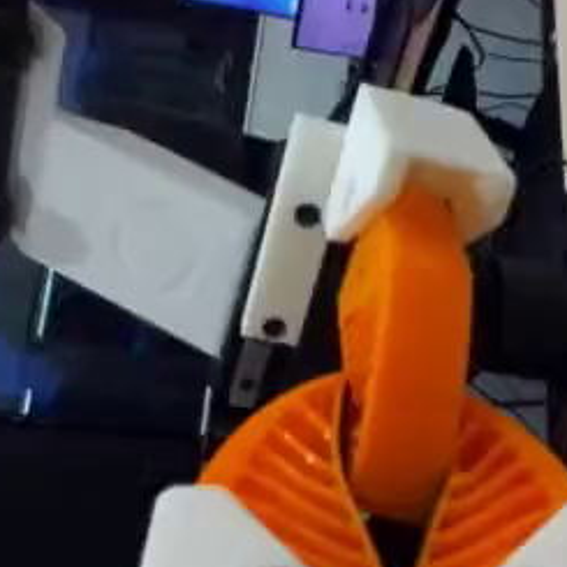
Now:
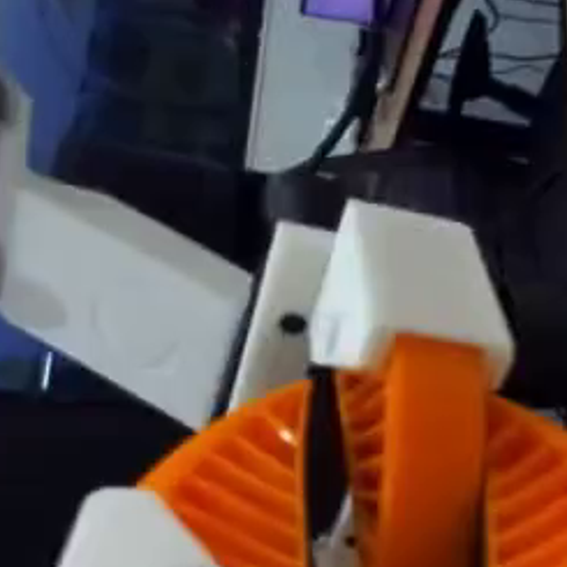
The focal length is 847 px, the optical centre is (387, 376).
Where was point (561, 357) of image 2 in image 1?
[549, 323]
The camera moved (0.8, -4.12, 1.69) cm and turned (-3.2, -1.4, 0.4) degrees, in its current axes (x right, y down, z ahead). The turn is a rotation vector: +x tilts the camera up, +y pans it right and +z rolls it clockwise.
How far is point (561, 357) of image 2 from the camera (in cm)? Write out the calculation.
Match in image 1: (549, 323)
Lens distortion: small
With the camera's turn undone = (549, 323) rotated by (3.2, 1.4, -0.4) degrees = (571, 274)
Shift in y = 274 - 357 = -83 px
Pixels from centre = 274 - 376 = -102 px
Depth = (focal length * move down - pixels from centre * move ahead) / shift = (847 * (-4.12) - (-102) * 1.69) / (-83) = (-3489.64 - (-172.38)) / (-83) = -3317.26 / (-83) = 40.0 cm
